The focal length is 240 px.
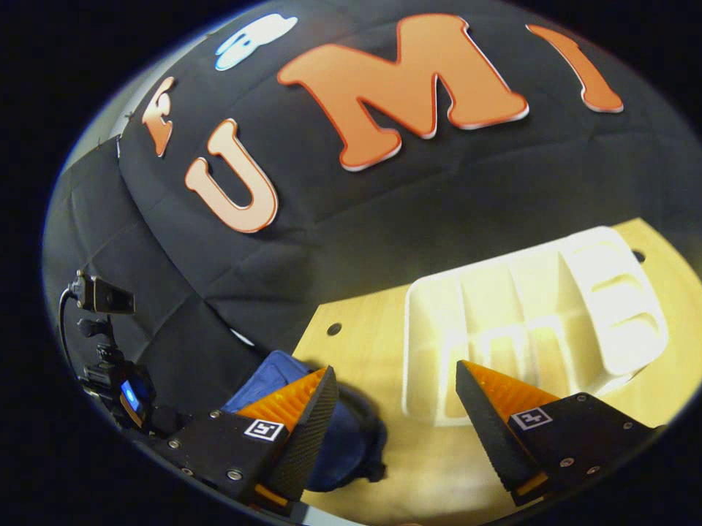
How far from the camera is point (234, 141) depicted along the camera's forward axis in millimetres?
382

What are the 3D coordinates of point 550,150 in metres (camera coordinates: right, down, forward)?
(0.325, -0.226, 0.239)

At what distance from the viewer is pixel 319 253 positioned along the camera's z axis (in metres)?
0.59

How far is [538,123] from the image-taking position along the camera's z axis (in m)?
0.21

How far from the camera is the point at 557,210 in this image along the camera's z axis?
324 millimetres

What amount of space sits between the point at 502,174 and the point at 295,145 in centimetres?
37.7

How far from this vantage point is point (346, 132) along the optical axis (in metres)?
0.33

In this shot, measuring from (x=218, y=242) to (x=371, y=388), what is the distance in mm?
588

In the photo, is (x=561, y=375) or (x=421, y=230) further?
(x=421, y=230)

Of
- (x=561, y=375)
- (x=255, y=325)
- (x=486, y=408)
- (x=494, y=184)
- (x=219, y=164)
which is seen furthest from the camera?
(x=255, y=325)

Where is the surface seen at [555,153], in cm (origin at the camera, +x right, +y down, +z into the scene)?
(33.7, -22.2, 23.9)

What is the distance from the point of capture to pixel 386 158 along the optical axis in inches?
14.09

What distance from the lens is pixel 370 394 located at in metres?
0.42

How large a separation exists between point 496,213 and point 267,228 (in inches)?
20.52

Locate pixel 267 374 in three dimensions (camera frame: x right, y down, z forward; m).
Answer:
(-0.202, 0.285, 0.458)

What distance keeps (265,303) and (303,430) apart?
70.5 cm

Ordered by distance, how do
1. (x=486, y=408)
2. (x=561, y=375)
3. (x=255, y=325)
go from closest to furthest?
(x=486, y=408), (x=561, y=375), (x=255, y=325)

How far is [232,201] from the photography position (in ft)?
1.69

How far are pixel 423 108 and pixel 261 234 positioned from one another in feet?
1.61

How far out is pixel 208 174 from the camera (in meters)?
0.46

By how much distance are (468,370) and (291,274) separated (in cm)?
60.0

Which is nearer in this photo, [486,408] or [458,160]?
[486,408]

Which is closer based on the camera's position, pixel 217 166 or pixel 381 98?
pixel 381 98
